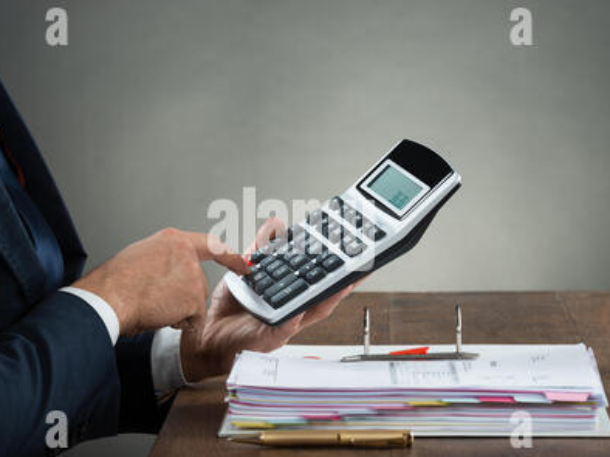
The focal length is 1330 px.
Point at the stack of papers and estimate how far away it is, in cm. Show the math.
Position in the image: (421, 394)
Opposite edges: (229, 391), (604, 394)
Apparent span = √((604 - 229)² + (394 - 391)²) = 375 px
Actual span ≈ 28.2 cm
Distance = focal length · actual span / apparent span = 1330 · 28.2 / 375 = 100.0 cm
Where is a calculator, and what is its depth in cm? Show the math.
Position in the image: (349, 236)
Opposite edges: (243, 307), (448, 164)
Apparent span = √((448 - 243)² + (307 - 164)²) = 250 px
Actual span ≈ 21.7 cm
Distance = focal length · actual span / apparent span = 1330 · 21.7 / 250 = 115.4 cm
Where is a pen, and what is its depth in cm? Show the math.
Position in the image: (328, 439)
Opposite edges: (229, 439), (412, 439)
Apparent span = 412 - 229 = 183 px
Actual span ≈ 13.4 cm
Distance = focal length · actual span / apparent span = 1330 · 13.4 / 183 = 97.4 cm
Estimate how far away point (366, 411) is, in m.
0.997
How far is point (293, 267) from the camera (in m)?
1.158
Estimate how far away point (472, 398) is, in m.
0.991
